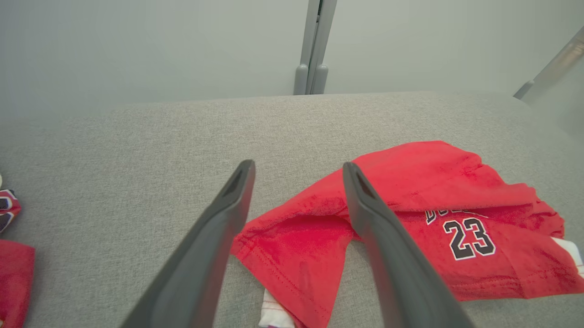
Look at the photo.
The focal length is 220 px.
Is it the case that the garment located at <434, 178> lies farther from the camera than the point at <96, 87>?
No.
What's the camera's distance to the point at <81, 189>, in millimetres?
220 millimetres.
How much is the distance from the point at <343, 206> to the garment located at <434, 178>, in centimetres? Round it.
10 centimetres.
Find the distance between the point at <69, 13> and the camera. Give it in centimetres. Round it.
46 centimetres.
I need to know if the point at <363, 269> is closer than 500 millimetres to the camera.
Yes.
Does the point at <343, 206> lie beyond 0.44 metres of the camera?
No.
